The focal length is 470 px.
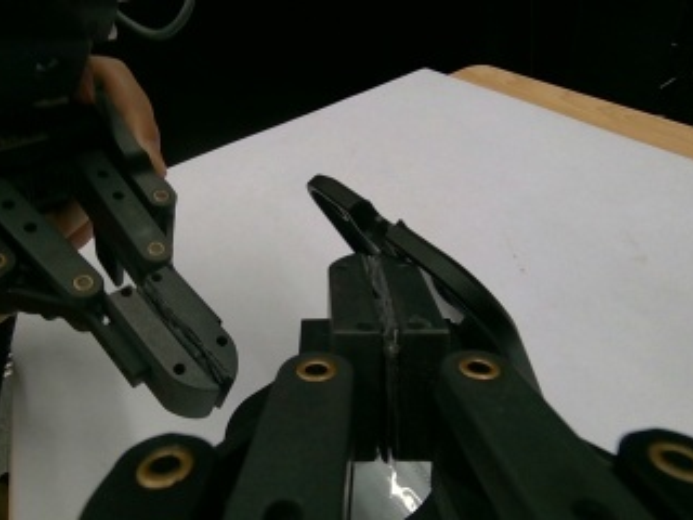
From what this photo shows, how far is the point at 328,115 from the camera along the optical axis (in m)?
0.525

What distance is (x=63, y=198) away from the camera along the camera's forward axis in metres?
0.165

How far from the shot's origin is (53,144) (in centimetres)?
14.8

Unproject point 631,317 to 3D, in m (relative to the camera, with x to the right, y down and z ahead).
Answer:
(0.160, 0.032, 0.268)

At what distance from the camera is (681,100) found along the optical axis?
1523 mm

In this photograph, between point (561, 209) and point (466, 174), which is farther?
point (466, 174)

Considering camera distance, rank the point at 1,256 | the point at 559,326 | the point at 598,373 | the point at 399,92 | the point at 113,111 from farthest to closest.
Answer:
the point at 399,92 → the point at 559,326 → the point at 598,373 → the point at 113,111 → the point at 1,256

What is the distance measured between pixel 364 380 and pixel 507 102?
0.476m

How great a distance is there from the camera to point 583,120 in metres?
0.471

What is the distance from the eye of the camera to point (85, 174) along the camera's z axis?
0.492ft

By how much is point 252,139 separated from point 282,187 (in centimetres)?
11.2

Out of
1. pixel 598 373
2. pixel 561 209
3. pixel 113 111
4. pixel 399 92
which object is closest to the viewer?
pixel 113 111

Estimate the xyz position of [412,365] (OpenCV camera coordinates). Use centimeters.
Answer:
(1.0, 1.6, 7.4)

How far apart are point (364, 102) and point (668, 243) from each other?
339 millimetres

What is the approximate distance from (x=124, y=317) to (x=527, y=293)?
23.5 cm

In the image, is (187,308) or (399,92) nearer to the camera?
(187,308)

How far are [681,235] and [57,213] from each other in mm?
352

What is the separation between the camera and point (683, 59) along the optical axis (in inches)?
57.79

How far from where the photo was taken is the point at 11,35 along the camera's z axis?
0.119 m

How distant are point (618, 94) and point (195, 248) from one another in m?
1.469

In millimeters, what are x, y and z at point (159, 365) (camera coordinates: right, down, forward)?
(-54, 30, 133)

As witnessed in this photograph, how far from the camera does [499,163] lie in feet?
1.327

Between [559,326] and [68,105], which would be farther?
[559,326]
